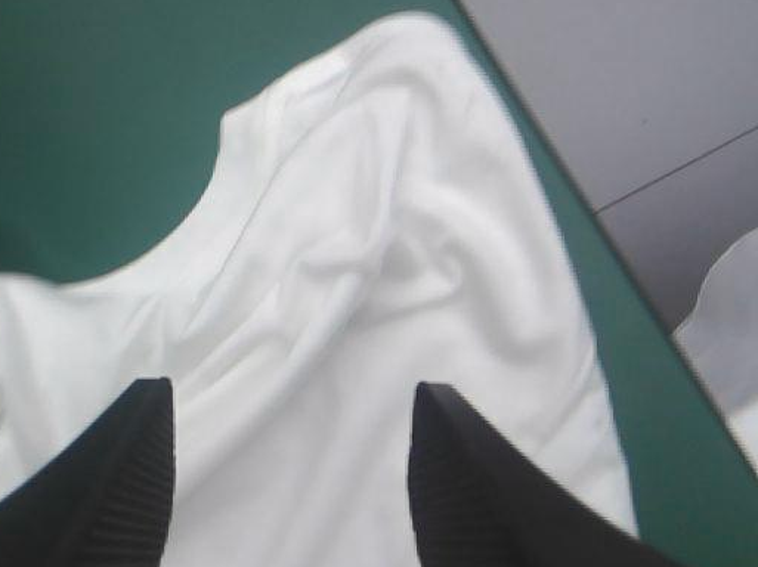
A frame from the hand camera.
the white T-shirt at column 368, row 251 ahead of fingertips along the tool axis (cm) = 16
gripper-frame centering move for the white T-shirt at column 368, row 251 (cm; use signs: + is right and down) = (+3, +3)
